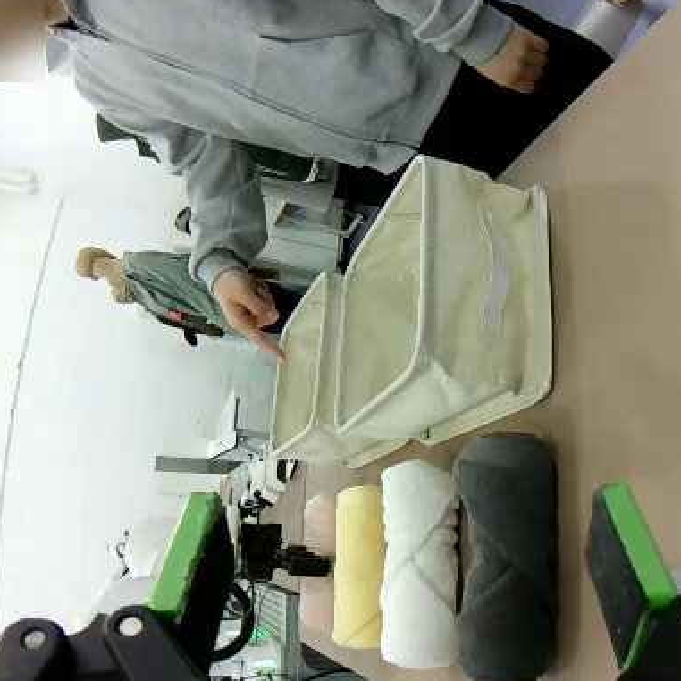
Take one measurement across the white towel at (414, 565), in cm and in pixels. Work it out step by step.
True size ≈ 7.5 cm
Edges: (385, 565), (458, 566)
Size in the image = √((458 − 385)² + (566 − 565)²) = 73 px
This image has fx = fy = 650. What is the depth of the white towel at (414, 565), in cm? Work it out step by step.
Distance from the camera = focal length × true size ÷ size in the image = 650 × 7.5 ÷ 73 = 66.8 cm
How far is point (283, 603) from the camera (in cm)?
209.3
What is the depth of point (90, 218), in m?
5.951
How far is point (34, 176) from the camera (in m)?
5.481
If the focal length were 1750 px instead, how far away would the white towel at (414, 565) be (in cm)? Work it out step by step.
Distance from the camera = focal length × true size ÷ size in the image = 1750 × 7.5 ÷ 73 = 179.8 cm
